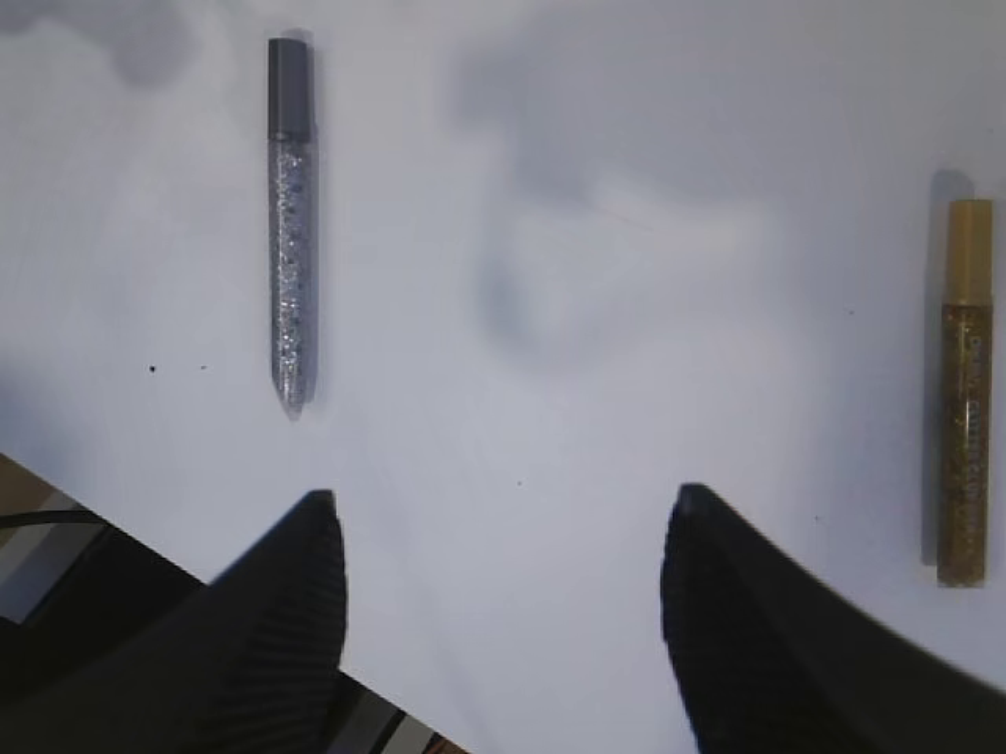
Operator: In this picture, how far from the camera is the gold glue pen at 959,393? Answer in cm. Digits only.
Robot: 24.5
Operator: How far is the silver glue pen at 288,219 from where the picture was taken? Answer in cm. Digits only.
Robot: 26.3
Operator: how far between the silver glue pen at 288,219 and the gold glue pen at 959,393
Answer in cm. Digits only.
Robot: 22.5
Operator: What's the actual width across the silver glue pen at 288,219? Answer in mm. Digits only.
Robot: 16
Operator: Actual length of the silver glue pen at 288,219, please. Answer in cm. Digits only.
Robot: 12.9
